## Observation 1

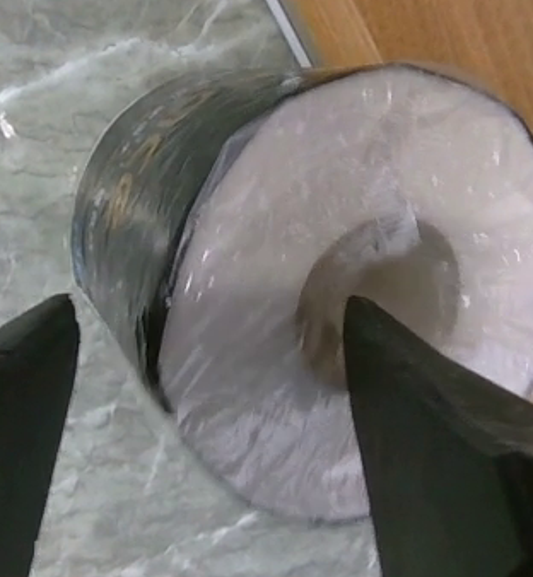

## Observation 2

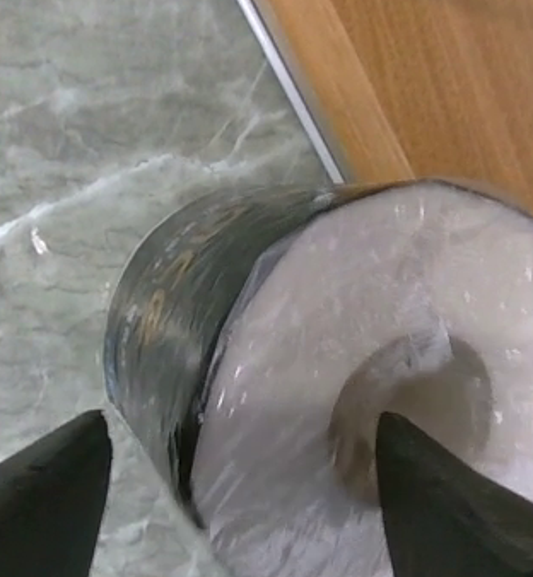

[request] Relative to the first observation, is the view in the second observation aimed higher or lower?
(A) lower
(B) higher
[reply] (B)
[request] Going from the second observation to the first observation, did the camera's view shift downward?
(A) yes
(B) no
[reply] (A)
